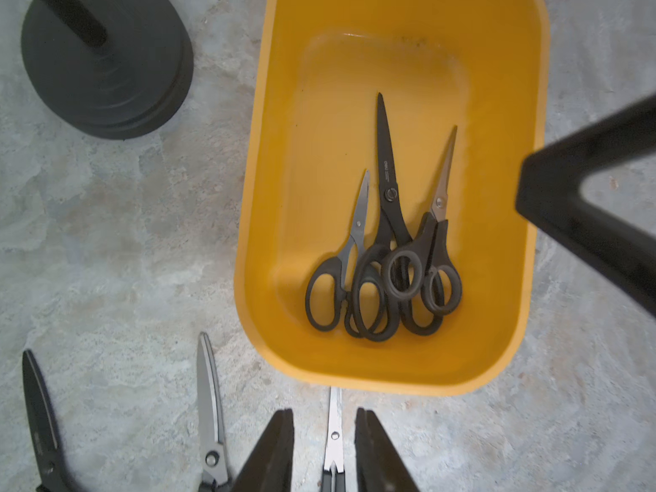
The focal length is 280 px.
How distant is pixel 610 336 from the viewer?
8.73 inches

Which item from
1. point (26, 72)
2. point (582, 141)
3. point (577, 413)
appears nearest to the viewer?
point (582, 141)

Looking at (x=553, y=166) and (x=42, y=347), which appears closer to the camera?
(x=553, y=166)

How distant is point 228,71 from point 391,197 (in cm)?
15.0

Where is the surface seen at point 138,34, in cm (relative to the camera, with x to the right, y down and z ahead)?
(-12.6, -13.2, 19.3)

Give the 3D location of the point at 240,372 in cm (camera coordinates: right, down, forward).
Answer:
(-6.3, 8.6, 20.4)

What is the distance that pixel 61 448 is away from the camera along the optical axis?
0.634ft

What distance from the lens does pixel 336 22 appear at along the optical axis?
21.0cm

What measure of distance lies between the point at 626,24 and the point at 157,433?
1.534ft

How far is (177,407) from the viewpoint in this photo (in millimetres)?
200

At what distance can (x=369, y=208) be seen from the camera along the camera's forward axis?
0.700 ft

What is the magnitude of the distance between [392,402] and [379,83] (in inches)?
8.79

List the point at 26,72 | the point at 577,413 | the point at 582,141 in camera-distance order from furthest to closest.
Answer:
the point at 577,413 → the point at 26,72 → the point at 582,141

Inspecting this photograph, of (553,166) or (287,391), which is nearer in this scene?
(553,166)

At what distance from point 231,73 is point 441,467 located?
317 mm

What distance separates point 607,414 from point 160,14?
0.428 metres

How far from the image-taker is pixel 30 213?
0.658 ft

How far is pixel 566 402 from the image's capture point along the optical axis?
217mm

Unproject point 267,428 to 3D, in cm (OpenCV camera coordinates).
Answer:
(-1.7, 4.8, 7.9)

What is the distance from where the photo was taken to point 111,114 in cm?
19.4

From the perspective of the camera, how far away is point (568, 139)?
0.066 metres

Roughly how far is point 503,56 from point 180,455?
33.4 cm
